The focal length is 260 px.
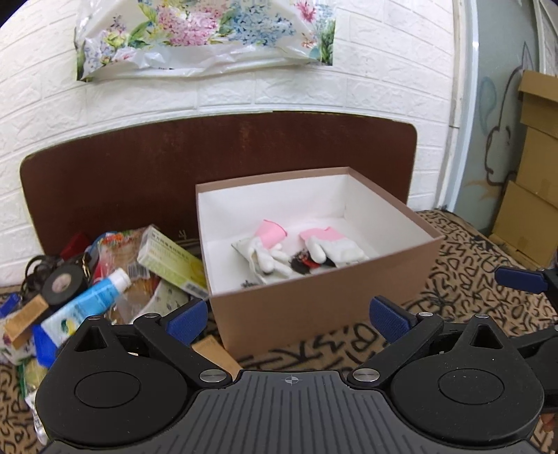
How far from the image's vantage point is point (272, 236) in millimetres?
436

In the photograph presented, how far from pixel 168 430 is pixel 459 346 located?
8.4 centimetres

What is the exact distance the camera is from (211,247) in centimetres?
47.5

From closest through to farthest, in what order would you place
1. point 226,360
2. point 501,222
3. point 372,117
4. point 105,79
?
point 226,360 → point 105,79 → point 372,117 → point 501,222

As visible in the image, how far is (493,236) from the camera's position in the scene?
3.192 feet

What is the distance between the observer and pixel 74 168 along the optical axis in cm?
32.4

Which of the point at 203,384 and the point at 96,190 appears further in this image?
the point at 96,190

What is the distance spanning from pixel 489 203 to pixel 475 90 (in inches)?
22.52

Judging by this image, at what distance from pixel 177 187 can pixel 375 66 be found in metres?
0.49

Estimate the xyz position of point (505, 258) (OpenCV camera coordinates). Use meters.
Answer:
(0.509, 0.048, 0.457)

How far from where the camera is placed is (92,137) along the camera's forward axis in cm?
31.7

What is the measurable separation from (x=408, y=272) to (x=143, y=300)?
0.34 metres

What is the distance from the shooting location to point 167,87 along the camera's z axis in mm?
352

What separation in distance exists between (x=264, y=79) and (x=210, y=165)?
0.614 feet

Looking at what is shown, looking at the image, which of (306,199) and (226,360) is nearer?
(226,360)

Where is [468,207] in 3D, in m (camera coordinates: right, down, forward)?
(0.712, -0.119, 0.856)

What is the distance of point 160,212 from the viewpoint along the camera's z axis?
1.407 ft

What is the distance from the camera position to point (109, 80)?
29.8 centimetres

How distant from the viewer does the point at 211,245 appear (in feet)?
1.57

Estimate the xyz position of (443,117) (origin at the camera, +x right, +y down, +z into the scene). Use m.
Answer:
(0.452, -0.354, 0.611)

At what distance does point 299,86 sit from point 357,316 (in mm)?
415

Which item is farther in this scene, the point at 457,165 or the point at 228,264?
the point at 457,165

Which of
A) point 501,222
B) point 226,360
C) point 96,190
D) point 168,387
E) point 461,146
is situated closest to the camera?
point 168,387
